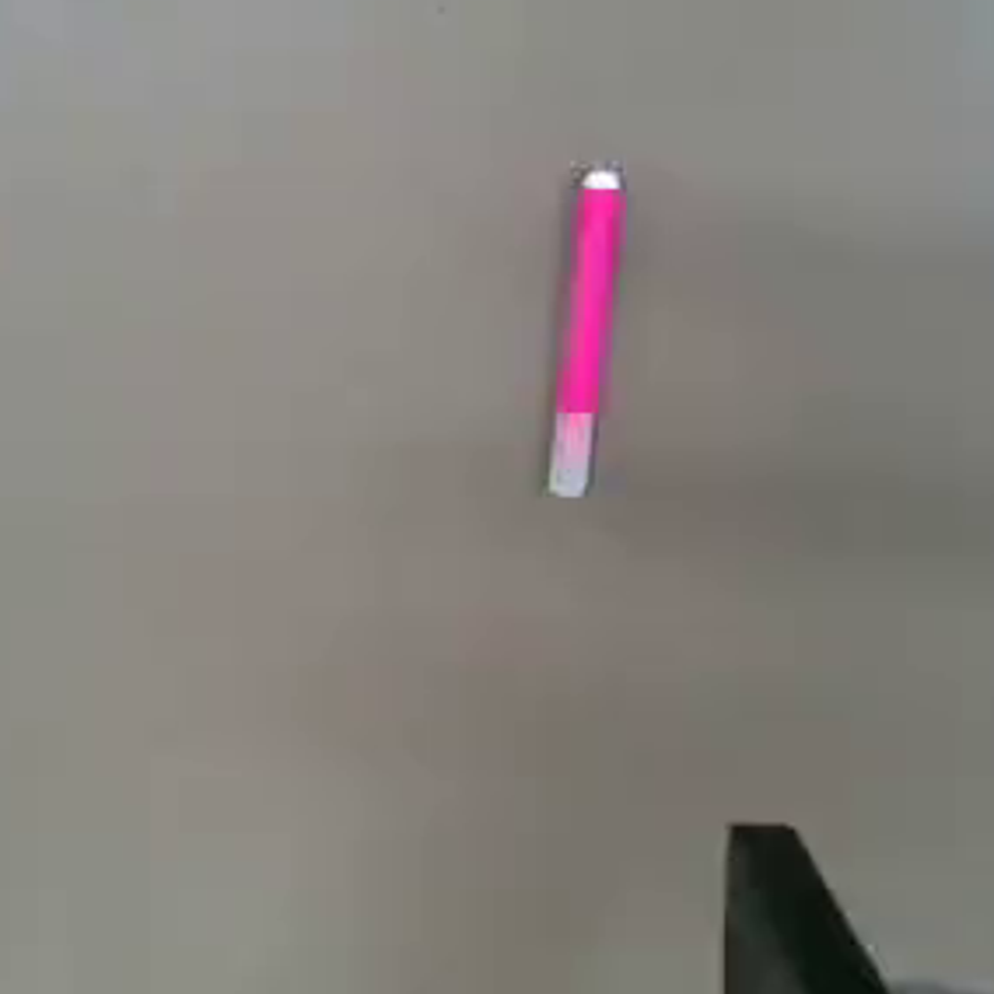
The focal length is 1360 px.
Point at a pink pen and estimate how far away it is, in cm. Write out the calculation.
Location: (586, 334)
Opposite edges: (567, 499), (605, 168)
Size in the image = √((605 - 567)² + (499 - 168)²) = 333 px
Actual size ≈ 13.5 cm
Distance from the camera = focal length · actual size / size in the image = 1360 · 13.5 / 333 = 55.1 cm
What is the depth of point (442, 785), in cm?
60.8
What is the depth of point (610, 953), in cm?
62.7
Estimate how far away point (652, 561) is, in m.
0.579
